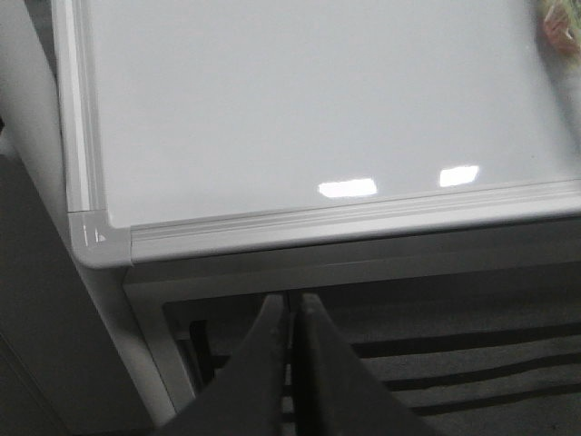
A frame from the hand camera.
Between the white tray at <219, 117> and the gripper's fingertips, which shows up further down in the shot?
the gripper's fingertips
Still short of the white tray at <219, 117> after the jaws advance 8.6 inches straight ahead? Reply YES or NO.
NO
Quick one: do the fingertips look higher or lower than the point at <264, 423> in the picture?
higher
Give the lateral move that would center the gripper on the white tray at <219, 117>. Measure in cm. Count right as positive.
-3.6
